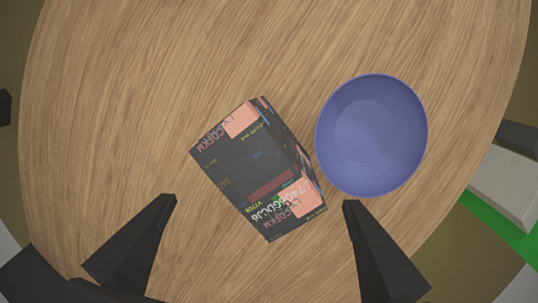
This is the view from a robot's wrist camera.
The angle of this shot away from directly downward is 16°.
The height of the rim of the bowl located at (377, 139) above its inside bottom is 41 mm.
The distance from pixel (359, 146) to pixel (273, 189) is 183 mm.
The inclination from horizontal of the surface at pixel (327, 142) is 41°.
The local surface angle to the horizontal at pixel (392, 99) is 41°.
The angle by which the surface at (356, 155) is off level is 0°.
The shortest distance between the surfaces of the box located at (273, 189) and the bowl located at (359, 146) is 7 mm.
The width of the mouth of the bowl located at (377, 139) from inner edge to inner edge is 155 mm.
